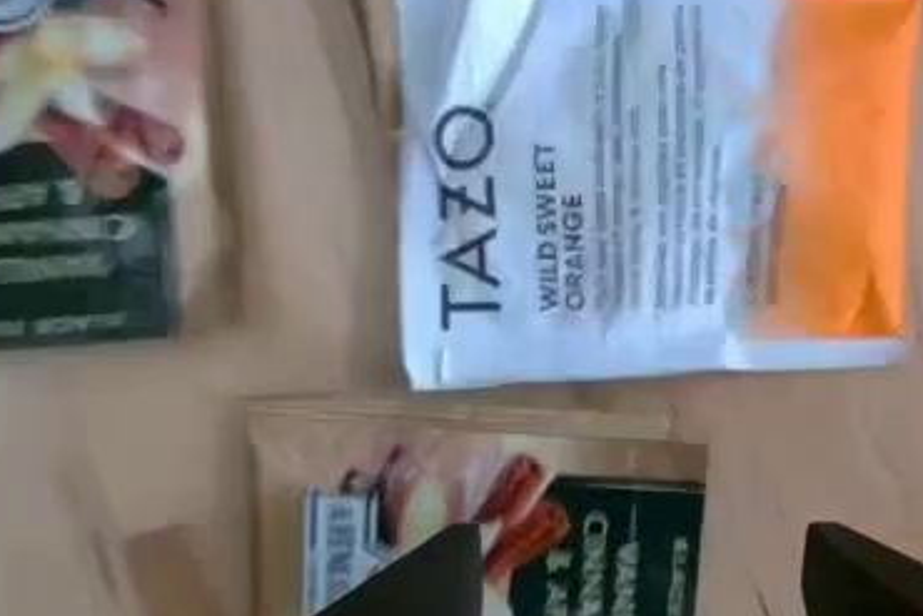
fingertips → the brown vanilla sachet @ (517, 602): 1.4 in
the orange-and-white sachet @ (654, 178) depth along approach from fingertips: 1.4 in
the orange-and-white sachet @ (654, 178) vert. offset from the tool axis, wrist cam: 1.8 in up
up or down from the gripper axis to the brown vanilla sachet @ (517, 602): down
